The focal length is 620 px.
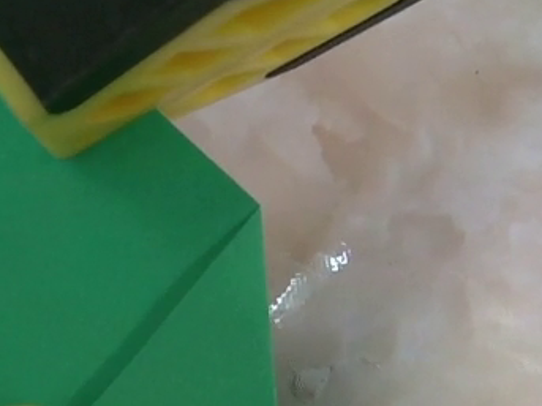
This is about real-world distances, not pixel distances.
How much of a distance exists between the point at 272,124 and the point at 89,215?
0.070m

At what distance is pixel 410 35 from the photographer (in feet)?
0.533

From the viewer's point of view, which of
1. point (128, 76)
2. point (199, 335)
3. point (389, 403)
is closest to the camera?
point (128, 76)

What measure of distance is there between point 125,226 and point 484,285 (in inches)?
3.58

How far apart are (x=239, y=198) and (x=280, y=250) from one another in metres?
0.058

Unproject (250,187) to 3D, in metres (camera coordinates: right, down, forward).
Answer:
(-0.005, -0.004, 0.151)

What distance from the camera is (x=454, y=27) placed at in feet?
0.536

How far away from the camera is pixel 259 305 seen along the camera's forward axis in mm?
89

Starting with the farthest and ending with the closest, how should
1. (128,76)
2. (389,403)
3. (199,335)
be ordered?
(389,403) > (199,335) > (128,76)

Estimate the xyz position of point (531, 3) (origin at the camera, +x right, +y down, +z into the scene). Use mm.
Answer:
(69, -53, 166)

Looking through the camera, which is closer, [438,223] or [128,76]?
[128,76]

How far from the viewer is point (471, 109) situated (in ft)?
0.518

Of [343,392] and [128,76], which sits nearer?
[128,76]

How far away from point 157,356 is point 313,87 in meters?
0.089

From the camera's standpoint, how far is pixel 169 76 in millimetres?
73

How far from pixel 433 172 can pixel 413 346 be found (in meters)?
0.042

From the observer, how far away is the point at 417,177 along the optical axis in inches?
6.02

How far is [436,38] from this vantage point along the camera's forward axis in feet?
0.533

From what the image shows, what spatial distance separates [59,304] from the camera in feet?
0.310

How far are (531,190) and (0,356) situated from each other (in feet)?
0.405

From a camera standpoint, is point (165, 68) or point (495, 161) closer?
point (165, 68)

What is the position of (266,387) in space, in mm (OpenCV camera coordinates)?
(-1, 27, 90)

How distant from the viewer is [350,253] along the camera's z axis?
148 millimetres
